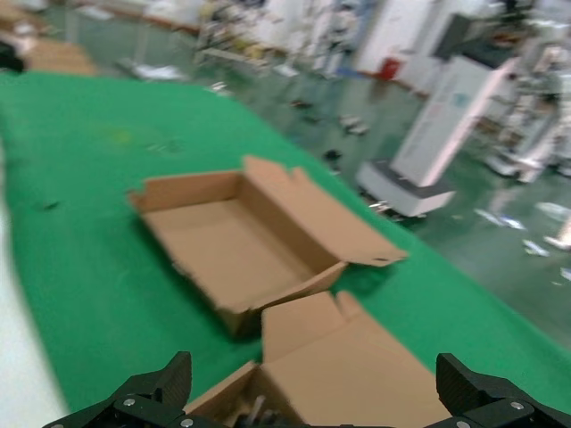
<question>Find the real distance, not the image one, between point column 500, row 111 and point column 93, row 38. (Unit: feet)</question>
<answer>18.2 feet</answer>
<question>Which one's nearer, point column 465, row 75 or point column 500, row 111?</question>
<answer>point column 465, row 75</answer>
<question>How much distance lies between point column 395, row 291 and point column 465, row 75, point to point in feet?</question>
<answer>7.0 feet</answer>
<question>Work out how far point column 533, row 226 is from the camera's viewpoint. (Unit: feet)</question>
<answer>11.7 feet</answer>
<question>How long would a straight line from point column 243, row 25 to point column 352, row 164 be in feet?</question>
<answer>9.1 feet</answer>
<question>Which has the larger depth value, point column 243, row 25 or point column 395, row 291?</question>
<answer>point column 243, row 25</answer>
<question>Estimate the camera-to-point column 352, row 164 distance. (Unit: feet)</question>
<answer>10.9 feet</answer>
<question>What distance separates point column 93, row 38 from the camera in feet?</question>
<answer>12.3 feet</answer>
